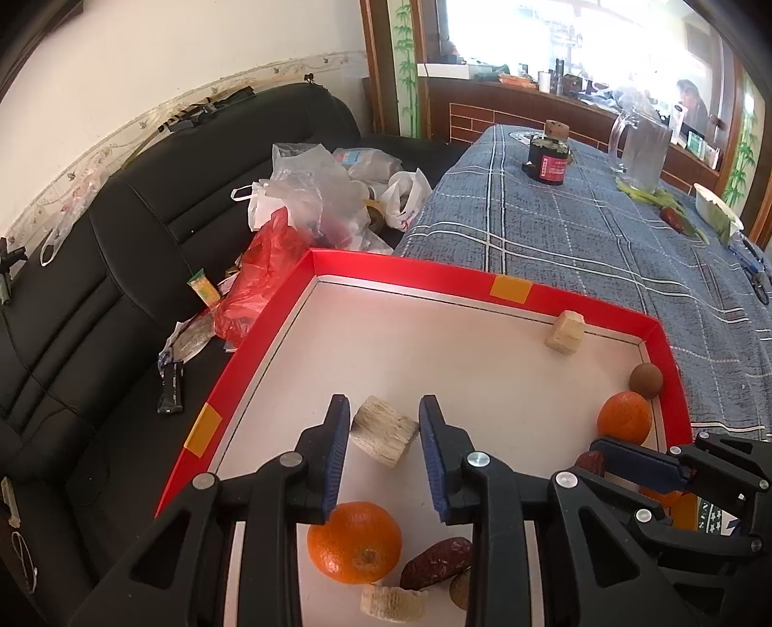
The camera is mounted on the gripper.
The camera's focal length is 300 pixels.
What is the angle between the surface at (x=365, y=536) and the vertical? About 68 deg.
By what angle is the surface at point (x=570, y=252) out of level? About 0 deg.
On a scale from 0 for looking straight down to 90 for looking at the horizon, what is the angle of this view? About 38 deg.
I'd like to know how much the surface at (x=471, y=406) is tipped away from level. About 5 deg.
